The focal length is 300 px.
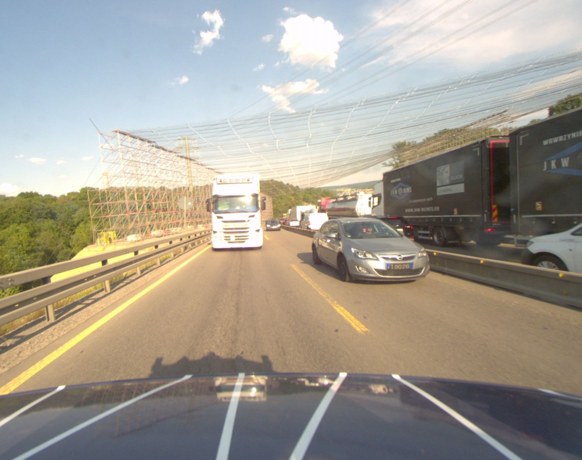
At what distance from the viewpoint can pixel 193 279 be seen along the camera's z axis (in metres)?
8.19

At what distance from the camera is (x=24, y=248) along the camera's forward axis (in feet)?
202

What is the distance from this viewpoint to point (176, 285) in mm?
7420

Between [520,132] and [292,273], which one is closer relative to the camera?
[292,273]

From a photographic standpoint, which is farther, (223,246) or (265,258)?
(223,246)

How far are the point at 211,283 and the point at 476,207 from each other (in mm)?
9873

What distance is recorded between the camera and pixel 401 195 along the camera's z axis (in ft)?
56.2

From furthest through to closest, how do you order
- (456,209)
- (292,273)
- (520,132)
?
(456,209) → (520,132) → (292,273)

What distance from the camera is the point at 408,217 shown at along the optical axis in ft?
53.6

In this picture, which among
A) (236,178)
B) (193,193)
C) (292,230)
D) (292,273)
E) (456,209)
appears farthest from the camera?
(193,193)

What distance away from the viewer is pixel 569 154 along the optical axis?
29.3 ft

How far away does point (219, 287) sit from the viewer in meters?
7.26

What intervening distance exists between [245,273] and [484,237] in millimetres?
10432

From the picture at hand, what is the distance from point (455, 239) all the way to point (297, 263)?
7.09 metres

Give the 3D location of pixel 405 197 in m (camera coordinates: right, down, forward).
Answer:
(5.66, -1.68, 16.64)

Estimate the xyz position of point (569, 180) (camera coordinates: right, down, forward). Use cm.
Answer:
(694, -127, 896)

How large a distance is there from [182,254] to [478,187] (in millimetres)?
12314

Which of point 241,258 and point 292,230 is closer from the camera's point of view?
point 241,258

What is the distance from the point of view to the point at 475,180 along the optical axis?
12.0m

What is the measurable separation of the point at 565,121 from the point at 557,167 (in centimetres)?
117

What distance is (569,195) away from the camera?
29.6ft

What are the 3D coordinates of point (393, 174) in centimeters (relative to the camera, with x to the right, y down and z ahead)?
(542, -307, 1776)

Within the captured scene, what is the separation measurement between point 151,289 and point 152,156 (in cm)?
4912
